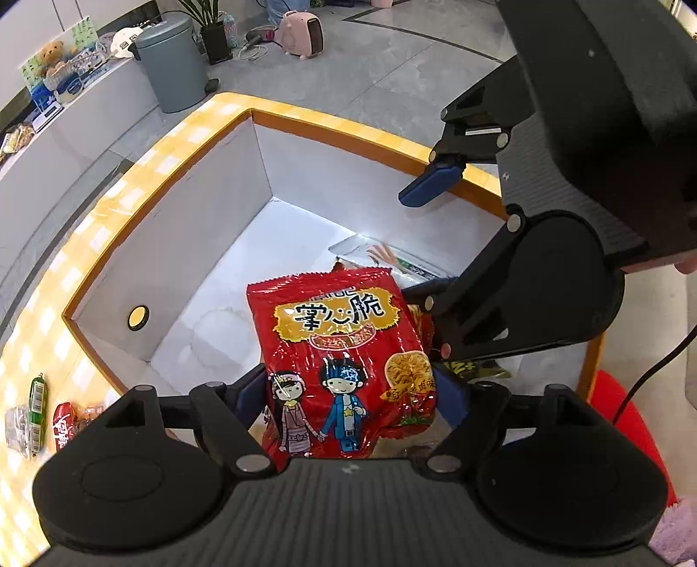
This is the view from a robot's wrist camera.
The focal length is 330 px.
> What's the straight distance from the spot @ column 344, row 357 over to the grey bin @ column 171, row 60? (in millimetres) Use a full sentence.
From the spot @ column 344, row 357 to the grey bin @ column 171, row 60 it is 1318 mm.
> does point column 235, row 55 sit further than 3000 mm away from the lens
No.
> Range to the potted plant @ column 213, row 31? (in millimetres) Use a full sentence.
The distance from the camera to the potted plant @ column 213, row 31 comes out to 1081 mm.
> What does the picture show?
A black gripper holds a red snack packet over an open box with a white interior, on a yellow-checked surface in a room with a grey tiled floor.
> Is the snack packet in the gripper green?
No, the snack packet in the gripper is red.
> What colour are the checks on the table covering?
The checks are yellow and white.
> I want the one farther from the camera, the grey bin @ column 171, row 60 or point column 317, row 401. Use a full sentence.
Of the pair the grey bin @ column 171, row 60 and point column 317, row 401, the one farther out is the grey bin @ column 171, row 60.
